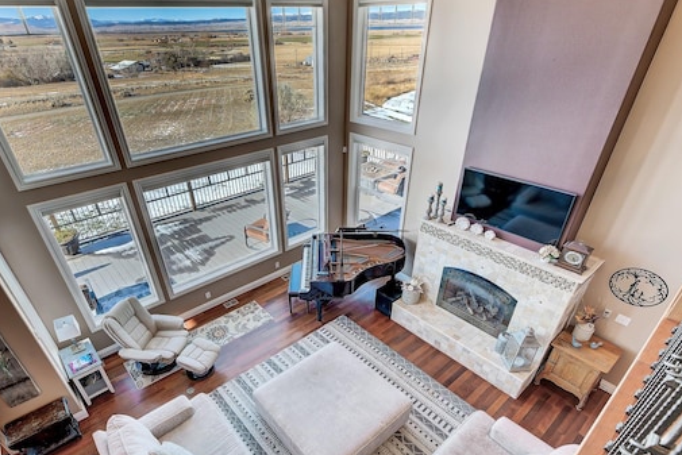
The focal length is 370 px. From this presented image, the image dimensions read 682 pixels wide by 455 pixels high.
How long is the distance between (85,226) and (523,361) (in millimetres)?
5926

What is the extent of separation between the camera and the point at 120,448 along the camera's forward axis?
117 inches

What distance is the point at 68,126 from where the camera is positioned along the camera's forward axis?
431 centimetres

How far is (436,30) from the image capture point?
515 centimetres

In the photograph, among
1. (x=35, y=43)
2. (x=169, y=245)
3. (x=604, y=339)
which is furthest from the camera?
(x=169, y=245)

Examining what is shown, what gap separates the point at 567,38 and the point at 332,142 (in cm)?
383

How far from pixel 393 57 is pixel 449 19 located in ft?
3.64

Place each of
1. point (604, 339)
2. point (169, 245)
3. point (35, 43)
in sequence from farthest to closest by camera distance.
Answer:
point (169, 245), point (604, 339), point (35, 43)

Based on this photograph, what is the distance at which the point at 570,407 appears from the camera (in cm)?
474

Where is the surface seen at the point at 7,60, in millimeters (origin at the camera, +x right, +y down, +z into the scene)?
(-3409, -1705, 3802)

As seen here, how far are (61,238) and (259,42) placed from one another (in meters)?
3.70

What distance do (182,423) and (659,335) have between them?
4162 mm

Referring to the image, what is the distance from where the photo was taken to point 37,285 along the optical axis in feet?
14.6

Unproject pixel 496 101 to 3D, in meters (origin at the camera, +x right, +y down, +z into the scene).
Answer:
(1.87, -1.51, 4.58)

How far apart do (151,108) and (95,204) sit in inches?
56.5

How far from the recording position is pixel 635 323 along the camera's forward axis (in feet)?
14.8

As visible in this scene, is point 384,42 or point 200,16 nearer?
point 200,16

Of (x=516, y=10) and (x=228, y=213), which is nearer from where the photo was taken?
(x=516, y=10)

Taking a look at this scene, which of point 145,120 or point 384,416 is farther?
point 145,120

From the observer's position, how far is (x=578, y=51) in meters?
3.87

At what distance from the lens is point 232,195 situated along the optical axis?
244 inches

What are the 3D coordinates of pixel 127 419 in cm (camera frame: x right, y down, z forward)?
(-193, 174, 329)

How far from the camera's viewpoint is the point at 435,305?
19.4 feet
